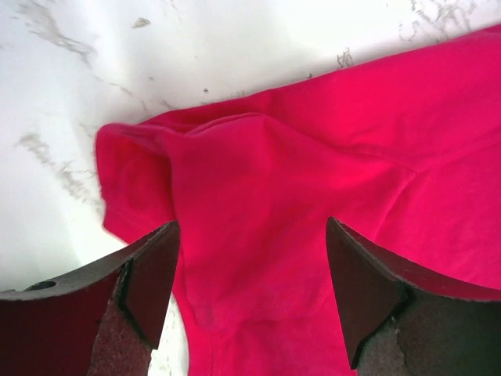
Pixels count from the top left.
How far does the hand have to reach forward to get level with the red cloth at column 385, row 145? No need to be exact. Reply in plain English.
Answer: In the gripper's forward direction, the gap from the tips to the red cloth at column 385, row 145 measures 0.11m.
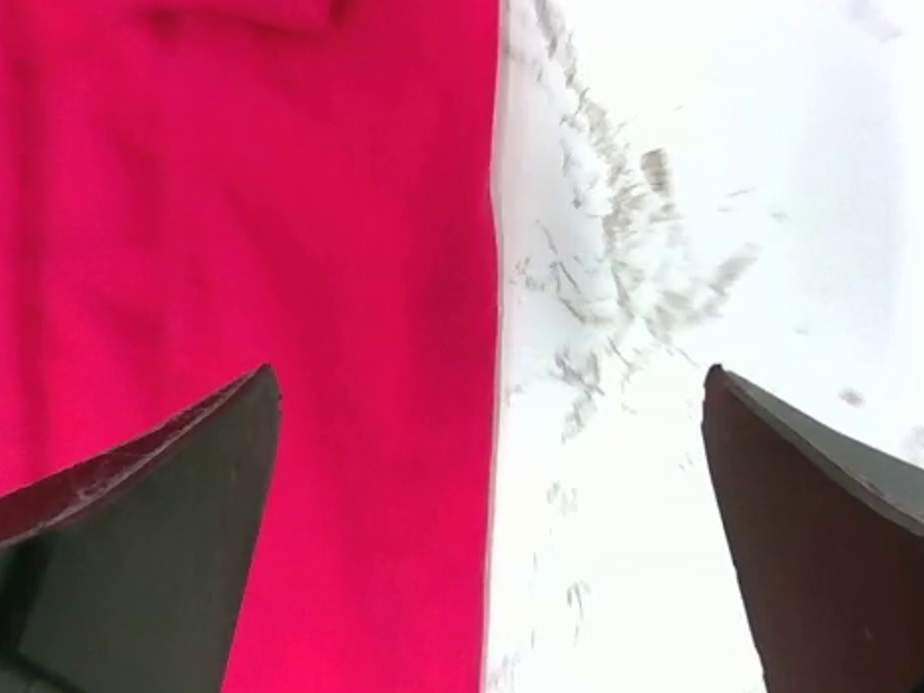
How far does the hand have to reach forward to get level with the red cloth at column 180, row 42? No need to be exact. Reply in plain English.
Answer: In the gripper's forward direction, the gap from the tips to the red cloth at column 180, row 42 measures 0.12m.
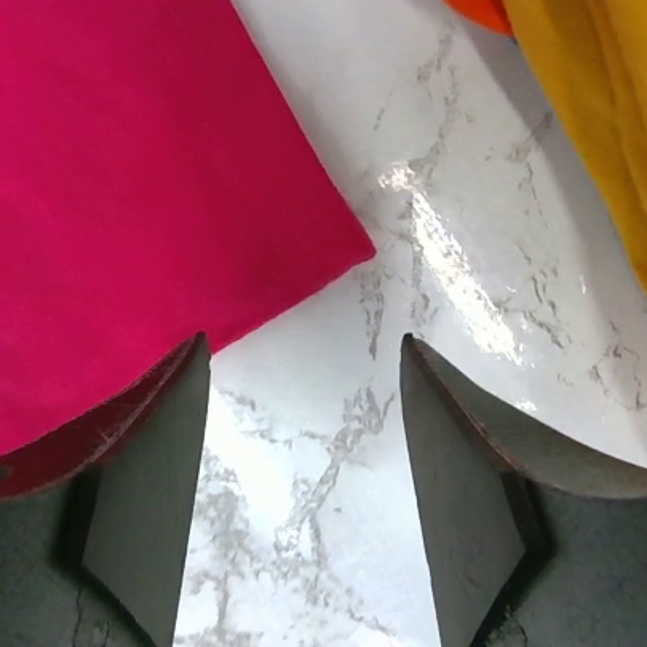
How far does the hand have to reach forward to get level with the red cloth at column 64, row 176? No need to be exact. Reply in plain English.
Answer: In the gripper's forward direction, the gap from the tips to the red cloth at column 64, row 176 measures 0.04m.
